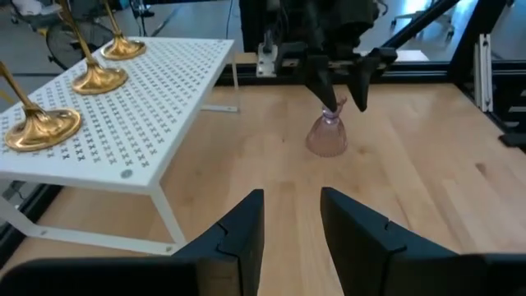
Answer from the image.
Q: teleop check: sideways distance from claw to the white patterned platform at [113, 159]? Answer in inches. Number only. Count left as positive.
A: 5.8
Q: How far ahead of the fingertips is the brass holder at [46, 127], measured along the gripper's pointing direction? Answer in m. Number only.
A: 0.152
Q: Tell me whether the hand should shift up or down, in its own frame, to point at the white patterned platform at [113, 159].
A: down
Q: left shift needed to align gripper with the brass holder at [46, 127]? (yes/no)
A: yes
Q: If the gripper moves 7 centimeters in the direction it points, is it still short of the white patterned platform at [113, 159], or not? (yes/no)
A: yes
